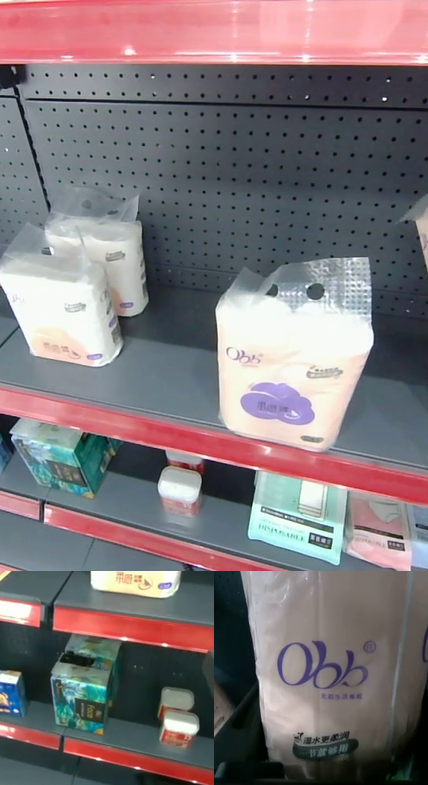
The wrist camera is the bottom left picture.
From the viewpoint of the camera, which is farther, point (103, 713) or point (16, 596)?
point (103, 713)

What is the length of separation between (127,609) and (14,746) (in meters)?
0.81

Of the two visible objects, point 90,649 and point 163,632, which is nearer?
point 163,632

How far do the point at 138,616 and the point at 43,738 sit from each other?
1.442 feet

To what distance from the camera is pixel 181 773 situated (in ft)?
2.39

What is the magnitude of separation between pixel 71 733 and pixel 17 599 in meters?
0.39

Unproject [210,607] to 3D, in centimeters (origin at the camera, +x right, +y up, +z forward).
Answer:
(17.2, 11.9, 49.1)

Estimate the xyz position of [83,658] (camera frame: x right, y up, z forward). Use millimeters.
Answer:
(-58, 46, 674)

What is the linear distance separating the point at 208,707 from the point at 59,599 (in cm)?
57.3

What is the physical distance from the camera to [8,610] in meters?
0.48

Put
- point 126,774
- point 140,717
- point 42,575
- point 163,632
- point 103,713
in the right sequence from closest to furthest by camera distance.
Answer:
point 163,632
point 42,575
point 103,713
point 140,717
point 126,774

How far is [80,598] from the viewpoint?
0.48 meters

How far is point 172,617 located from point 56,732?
1.429ft

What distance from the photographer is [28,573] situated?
53.8 cm

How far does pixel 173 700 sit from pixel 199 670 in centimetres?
13.0

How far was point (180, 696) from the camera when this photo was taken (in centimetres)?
77.1

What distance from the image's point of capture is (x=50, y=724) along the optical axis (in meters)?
0.75

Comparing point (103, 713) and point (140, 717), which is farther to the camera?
point (140, 717)

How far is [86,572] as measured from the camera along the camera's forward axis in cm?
55.9

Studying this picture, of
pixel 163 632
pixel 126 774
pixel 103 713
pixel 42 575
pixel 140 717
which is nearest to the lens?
pixel 163 632

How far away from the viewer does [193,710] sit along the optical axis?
855 millimetres

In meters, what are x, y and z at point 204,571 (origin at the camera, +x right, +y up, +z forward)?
(0.196, 0.217, 0.589)

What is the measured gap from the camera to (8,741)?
3.538 ft
